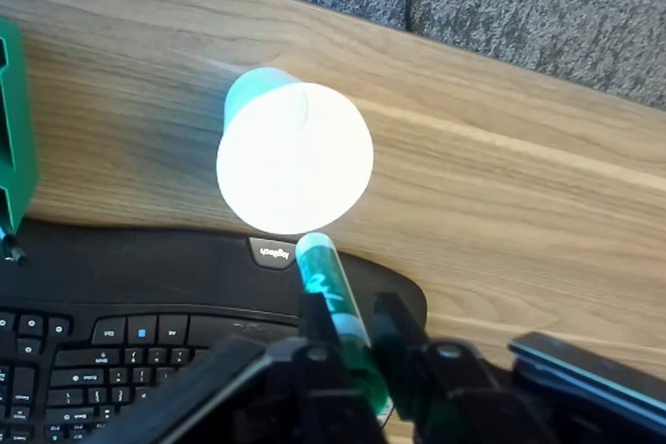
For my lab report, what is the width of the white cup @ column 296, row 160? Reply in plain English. The real-world width of the white cup @ column 296, row 160 is close to 88 millimetres.
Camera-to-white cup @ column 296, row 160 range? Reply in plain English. Relative to the camera, the white cup @ column 296, row 160 sits at a depth of 306 millimetres.
